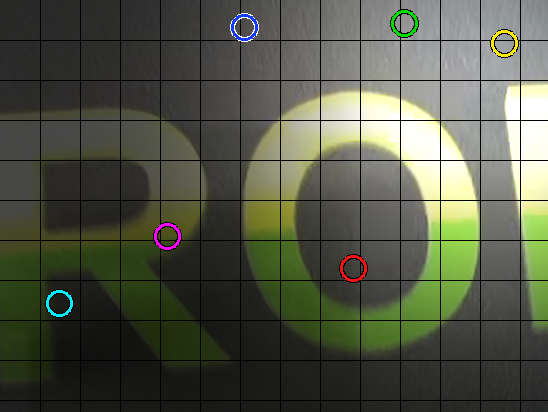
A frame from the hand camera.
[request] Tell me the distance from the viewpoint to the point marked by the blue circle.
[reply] Around 0.114m.
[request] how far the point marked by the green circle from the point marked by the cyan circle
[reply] Around 0.093m.
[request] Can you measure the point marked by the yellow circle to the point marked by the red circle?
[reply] Around 0.061m.
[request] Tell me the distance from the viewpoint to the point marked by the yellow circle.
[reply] Around 0.124m.
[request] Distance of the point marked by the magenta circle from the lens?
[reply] Around 0.103m.
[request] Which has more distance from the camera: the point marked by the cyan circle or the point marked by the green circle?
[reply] The point marked by the green circle.
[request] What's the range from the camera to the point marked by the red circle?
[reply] Around 0.109m.
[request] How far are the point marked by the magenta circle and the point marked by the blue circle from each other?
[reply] Around 0.047m.
